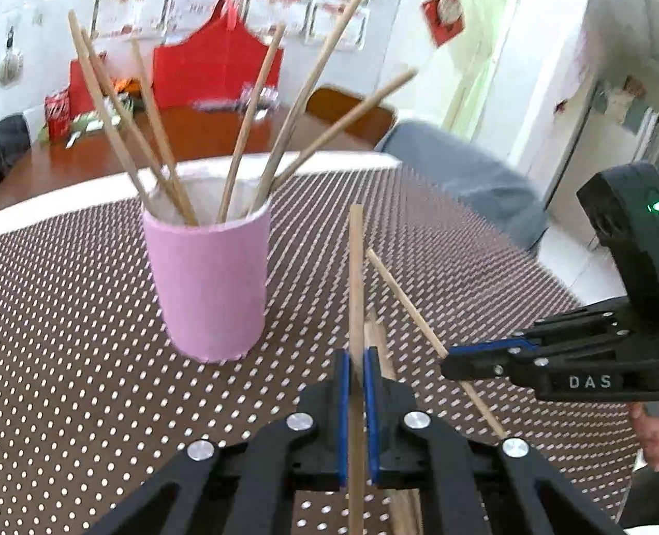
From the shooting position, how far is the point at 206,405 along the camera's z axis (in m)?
0.195

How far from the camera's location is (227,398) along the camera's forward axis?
0.203 meters

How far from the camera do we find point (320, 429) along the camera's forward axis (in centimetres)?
8.0

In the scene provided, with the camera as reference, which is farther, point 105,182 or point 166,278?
point 105,182

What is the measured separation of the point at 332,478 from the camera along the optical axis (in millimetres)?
65

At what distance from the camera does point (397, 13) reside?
1.135 meters

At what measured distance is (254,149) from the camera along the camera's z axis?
58.2 cm

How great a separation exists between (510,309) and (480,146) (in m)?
2.092

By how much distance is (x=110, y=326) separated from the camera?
22.2cm

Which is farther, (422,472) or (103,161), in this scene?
(103,161)

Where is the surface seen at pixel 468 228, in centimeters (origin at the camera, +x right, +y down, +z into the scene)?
(22.6, -6.6, 48.6)

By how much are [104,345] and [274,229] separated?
0.757 ft

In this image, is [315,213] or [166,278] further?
[315,213]

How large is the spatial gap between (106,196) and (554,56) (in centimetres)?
236.4

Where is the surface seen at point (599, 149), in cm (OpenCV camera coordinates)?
(280.2, -129.6, 228.0)

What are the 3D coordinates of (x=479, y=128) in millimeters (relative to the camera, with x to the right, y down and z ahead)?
(1064, -1023, 1967)

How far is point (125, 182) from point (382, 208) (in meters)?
0.406

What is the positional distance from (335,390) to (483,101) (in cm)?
237.0

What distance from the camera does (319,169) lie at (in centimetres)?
54.7

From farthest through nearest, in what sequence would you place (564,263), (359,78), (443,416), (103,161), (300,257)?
(564,263)
(359,78)
(103,161)
(300,257)
(443,416)

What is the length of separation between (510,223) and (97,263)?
682 millimetres

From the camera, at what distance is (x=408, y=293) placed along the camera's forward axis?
329 mm

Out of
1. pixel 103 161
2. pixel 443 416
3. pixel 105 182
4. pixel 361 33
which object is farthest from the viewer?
pixel 361 33
